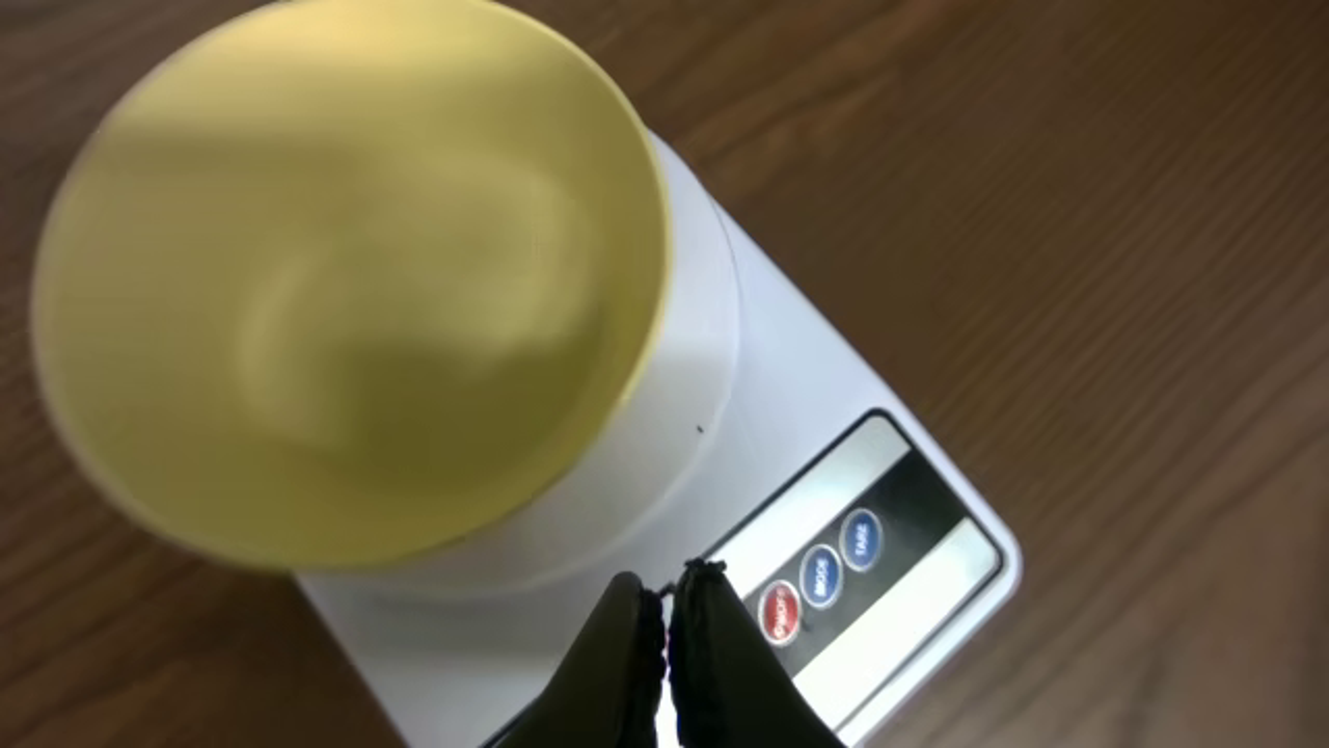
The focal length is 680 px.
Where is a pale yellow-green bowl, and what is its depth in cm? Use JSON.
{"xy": [354, 260], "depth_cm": 16.7}
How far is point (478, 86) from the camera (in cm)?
15.7
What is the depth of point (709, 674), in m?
0.068
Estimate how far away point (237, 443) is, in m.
0.140
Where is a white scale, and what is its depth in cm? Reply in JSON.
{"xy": [763, 466], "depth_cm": 17.8}
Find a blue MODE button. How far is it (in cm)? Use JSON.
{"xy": [860, 532], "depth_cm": 17.7}
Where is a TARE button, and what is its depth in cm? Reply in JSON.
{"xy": [777, 609], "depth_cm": 17.2}
